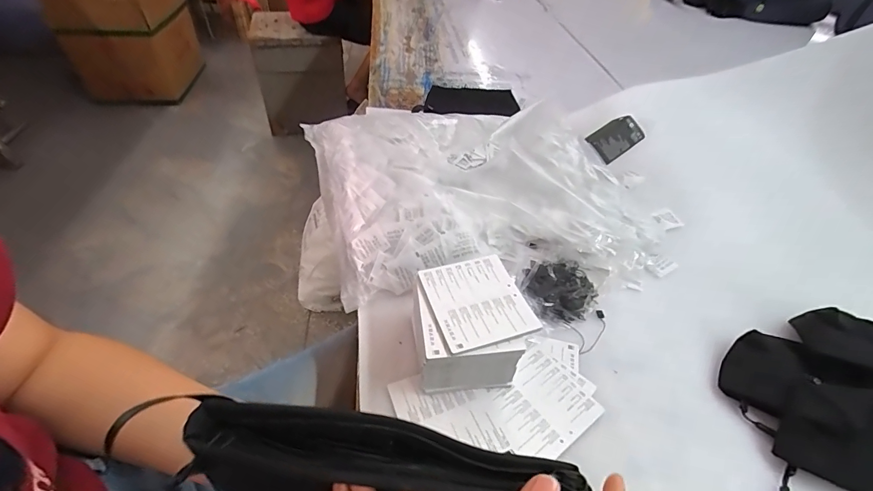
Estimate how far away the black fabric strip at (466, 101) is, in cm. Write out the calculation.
Edge pixels: (416, 105), (518, 111)
True size ≈ 19.7 cm
Size in the image = sqrt((518 - 416)^2 + (111 - 105)^2) = 102 px
Focal length ≈ 400 px
Distance from the camera = focal length * true size / size in the image = 400 * 19.7 / 102 = 77.3 cm
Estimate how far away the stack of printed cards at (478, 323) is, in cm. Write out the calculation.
Edge pixels: (478, 257), (478, 389)
True size ≈ 13.4 cm
Size in the image = 389 - 257 = 132 px
Distance from the camera = focal length * true size / size in the image = 400 * 13.4 / 132 = 40.6 cm
